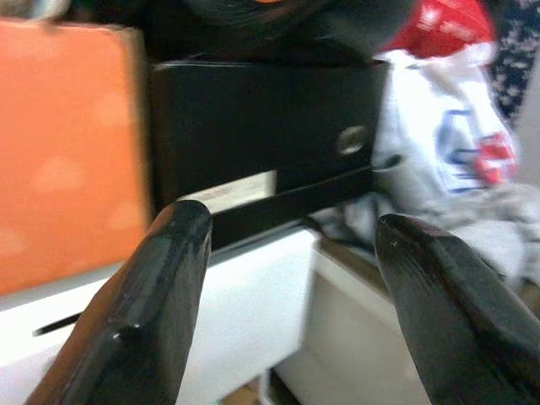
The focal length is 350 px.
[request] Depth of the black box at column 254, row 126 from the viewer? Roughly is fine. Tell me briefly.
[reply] Around 9 inches.
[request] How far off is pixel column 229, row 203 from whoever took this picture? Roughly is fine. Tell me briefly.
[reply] It's roughly 9 inches from the lens.
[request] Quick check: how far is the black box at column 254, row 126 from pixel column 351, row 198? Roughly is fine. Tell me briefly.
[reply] Around 6 inches.
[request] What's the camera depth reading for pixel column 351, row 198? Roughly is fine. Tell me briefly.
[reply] 13 inches.
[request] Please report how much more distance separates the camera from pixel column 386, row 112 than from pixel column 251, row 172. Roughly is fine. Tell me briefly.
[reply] 6 inches, approximately.
